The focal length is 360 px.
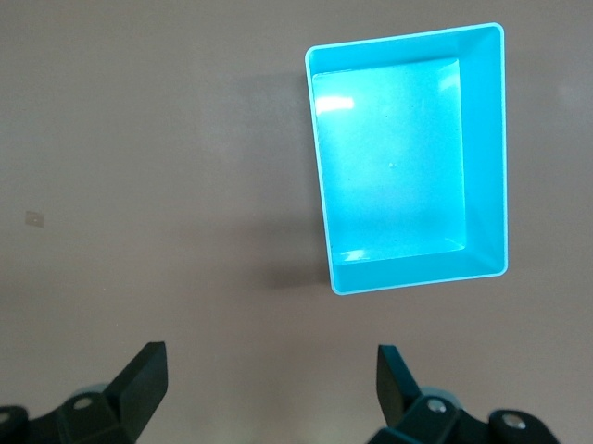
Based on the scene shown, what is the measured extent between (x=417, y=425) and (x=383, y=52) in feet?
1.54

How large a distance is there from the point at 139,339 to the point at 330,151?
442mm

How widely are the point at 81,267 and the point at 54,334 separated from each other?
13.0cm

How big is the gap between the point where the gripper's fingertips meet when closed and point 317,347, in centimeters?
46.7

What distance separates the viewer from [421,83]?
53.1 cm

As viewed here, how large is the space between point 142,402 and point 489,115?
0.51 meters

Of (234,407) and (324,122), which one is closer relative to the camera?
(324,122)

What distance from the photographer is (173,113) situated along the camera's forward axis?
0.54 m

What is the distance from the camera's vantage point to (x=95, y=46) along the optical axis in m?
0.52

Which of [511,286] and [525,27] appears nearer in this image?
[525,27]

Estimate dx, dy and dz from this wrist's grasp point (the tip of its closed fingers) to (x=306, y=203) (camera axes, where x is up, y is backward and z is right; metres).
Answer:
(0.090, -0.398, 0.022)

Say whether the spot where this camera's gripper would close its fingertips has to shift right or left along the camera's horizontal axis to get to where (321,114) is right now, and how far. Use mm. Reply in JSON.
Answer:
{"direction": "right", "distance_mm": 46}

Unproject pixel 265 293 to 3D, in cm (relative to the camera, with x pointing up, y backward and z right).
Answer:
(-11.5, -58.7, -5.4)

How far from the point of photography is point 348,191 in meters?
0.56

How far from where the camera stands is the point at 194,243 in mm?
571

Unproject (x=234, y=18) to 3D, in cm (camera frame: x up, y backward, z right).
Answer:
(29.6, -51.4, -9.2)

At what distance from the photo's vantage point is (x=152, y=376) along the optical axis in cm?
13.5

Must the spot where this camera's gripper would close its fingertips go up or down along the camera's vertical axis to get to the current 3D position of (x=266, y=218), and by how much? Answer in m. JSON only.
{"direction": "up", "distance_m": 0.067}

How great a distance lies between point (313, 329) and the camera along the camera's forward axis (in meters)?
0.60

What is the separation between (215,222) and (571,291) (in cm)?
59.6

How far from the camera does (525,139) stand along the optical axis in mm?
547

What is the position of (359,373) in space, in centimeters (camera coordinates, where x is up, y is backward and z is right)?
(-25.8, -61.3, 10.3)

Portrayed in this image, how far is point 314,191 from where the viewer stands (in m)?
0.56

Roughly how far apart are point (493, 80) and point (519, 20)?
145 millimetres

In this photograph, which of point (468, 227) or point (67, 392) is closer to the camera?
point (468, 227)
